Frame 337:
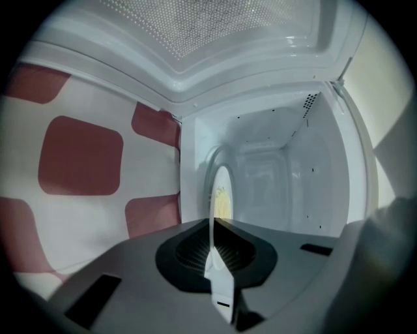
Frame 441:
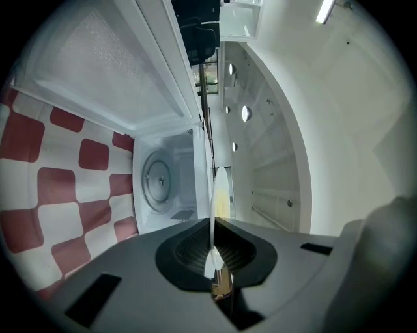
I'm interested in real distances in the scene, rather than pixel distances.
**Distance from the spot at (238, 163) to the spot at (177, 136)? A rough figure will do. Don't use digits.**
Five hundred seventy-nine centimetres

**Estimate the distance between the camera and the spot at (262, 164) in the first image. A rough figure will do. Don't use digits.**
Thirty-one centimetres

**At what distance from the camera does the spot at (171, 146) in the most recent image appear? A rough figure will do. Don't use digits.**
Forty-one centimetres

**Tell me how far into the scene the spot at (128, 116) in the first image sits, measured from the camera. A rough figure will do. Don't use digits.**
Nine centimetres

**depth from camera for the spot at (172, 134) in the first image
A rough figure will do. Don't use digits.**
Fifteen centimetres

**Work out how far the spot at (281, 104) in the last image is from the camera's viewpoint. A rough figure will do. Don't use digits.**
One hundred thirteen centimetres

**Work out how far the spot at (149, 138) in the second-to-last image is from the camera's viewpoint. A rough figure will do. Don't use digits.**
Eleven centimetres

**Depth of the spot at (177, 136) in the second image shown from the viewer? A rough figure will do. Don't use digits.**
Thirty-one centimetres

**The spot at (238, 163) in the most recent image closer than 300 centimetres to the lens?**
No

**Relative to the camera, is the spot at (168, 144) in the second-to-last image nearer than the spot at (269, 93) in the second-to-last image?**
No

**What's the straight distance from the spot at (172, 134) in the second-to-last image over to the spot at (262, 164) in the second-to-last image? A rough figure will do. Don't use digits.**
Twenty-nine centimetres

